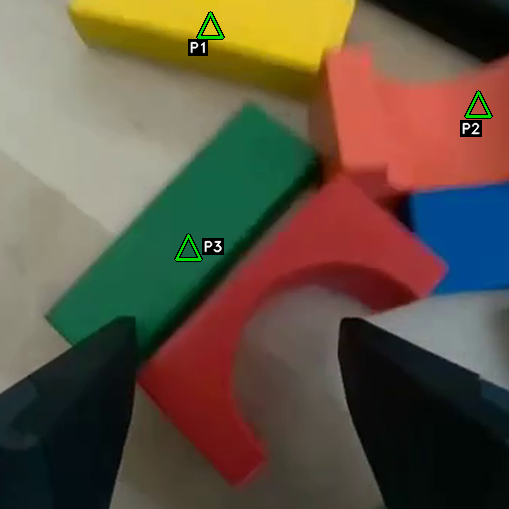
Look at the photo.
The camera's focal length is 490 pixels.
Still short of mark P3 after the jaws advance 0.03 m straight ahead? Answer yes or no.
no
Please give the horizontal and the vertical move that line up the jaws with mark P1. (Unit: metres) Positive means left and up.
[+0.007, +0.071]
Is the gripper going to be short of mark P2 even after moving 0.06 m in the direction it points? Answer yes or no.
no
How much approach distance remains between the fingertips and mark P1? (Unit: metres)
0.048
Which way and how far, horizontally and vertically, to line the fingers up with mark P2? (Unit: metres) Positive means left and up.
[-0.057, +0.051]
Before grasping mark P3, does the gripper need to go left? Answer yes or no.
yes
